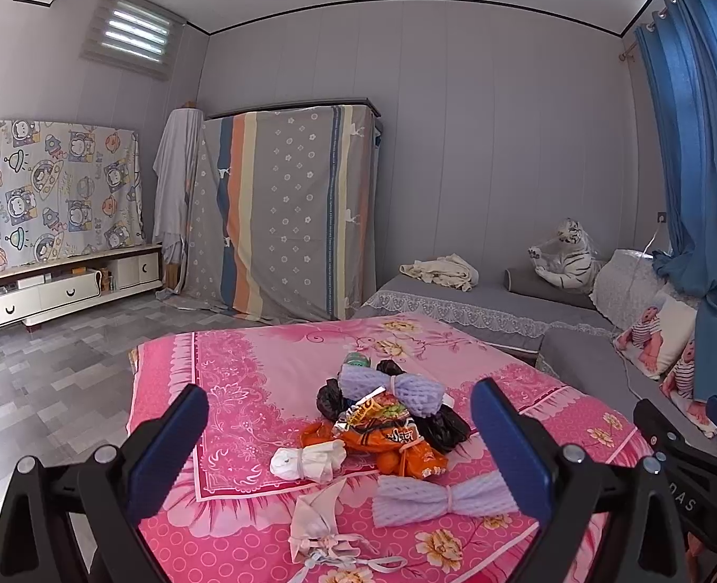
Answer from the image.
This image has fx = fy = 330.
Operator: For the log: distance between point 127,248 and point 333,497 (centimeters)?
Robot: I get 295.9 cm.
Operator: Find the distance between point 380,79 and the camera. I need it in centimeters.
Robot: I'd estimate 236.8 cm.
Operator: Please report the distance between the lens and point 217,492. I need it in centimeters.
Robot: 27.2 cm.
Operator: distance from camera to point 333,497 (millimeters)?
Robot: Depth: 267 mm.
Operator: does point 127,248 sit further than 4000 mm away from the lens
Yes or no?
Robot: no
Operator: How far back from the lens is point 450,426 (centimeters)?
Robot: Roughly 37.4 cm from the viewpoint.
